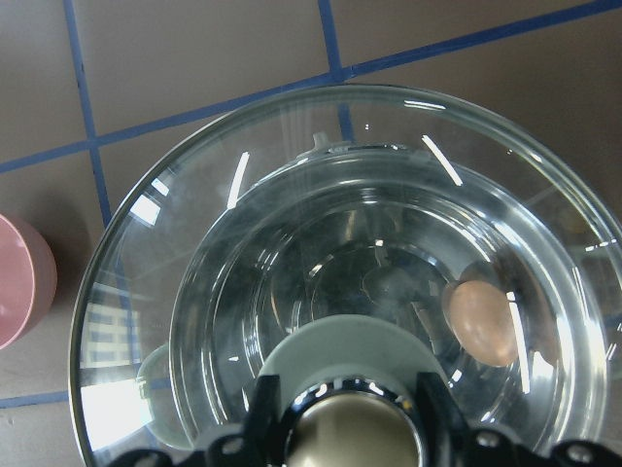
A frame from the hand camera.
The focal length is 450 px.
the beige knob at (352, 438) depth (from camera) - 12.6 cm
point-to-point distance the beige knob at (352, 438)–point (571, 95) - 33.0 cm
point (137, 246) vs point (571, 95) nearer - Point (137, 246)
